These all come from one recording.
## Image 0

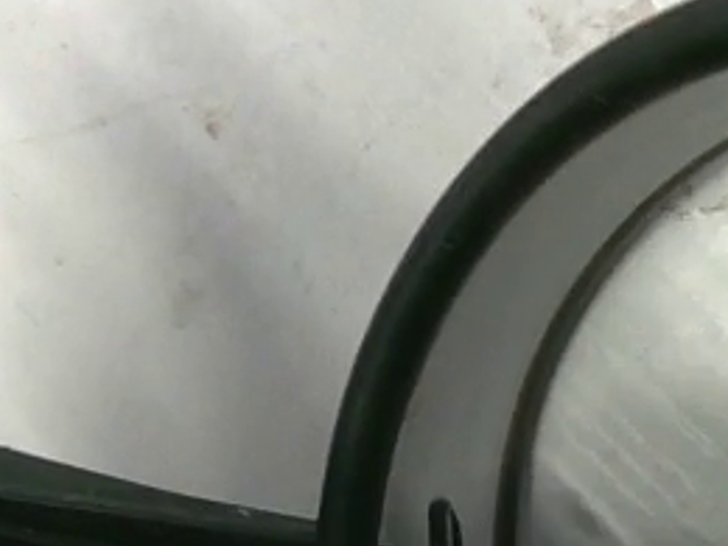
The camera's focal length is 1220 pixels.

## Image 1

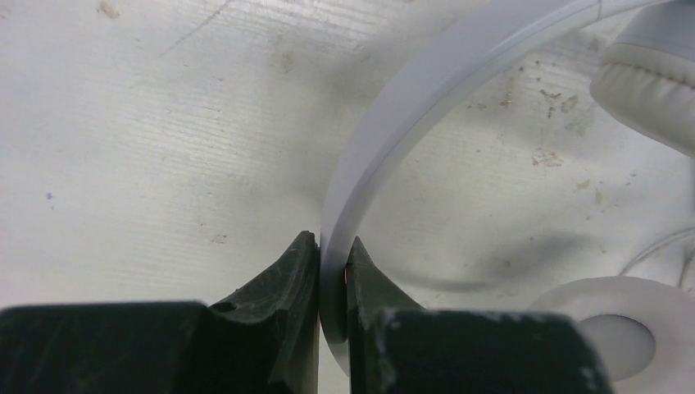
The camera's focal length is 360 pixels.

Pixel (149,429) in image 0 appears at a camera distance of 22.9 centimetres.
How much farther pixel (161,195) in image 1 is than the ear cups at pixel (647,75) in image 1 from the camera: 10.3 centimetres.
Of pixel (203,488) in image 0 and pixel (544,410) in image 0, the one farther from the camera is pixel (203,488) in image 0.
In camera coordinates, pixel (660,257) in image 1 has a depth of 25.5 centimetres.
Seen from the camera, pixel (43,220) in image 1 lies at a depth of 18.6 centimetres.
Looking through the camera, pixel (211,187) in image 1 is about 19.1 centimetres away.
